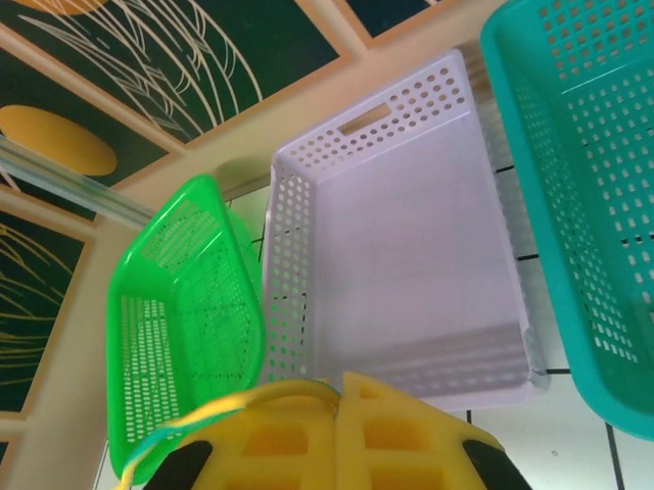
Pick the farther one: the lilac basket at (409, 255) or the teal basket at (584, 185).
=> Farther: the lilac basket
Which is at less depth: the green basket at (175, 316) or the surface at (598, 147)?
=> the surface at (598, 147)
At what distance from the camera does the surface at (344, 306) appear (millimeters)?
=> Looks like 464 mm.
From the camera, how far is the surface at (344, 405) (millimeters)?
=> It's about 75 mm away.
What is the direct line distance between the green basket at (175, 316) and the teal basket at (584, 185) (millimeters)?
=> Approximately 596 mm.
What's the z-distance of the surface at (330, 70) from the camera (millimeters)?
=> I'd estimate 489 mm.
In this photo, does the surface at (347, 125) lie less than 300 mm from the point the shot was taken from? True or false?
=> false
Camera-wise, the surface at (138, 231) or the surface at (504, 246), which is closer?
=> Looks like the surface at (504, 246).
